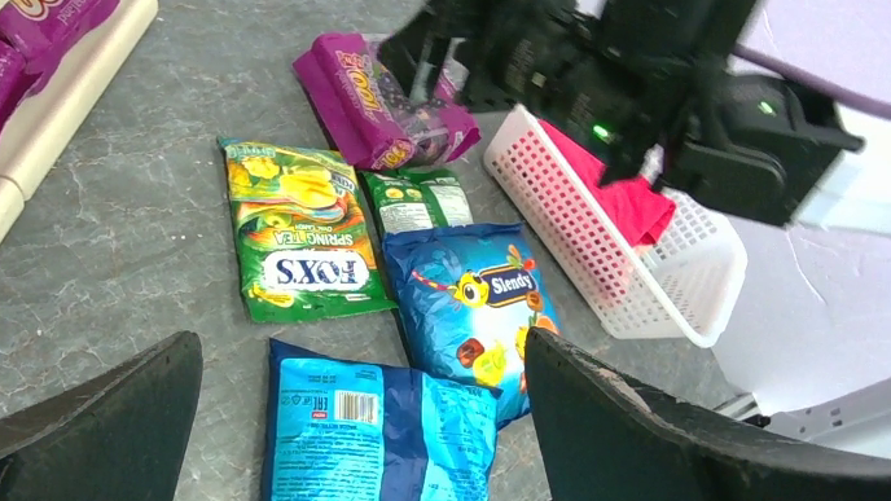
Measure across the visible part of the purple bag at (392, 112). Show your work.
Actual span ≈ 15.1 cm
Edges: (344, 33), (425, 165)
Apparent span = √((425 − 344)² + (165 − 33)²) = 155 px
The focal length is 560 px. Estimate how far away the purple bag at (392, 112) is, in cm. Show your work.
Distance = focal length × actual span ÷ apparent span = 560 × 15.1 ÷ 155 = 54.6 cm
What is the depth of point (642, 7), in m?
0.28
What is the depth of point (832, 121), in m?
0.29
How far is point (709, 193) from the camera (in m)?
0.31
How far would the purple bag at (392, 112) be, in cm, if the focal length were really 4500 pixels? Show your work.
Distance = focal length × actual span ÷ apparent span = 4500 × 15.1 ÷ 155 = 438.4 cm
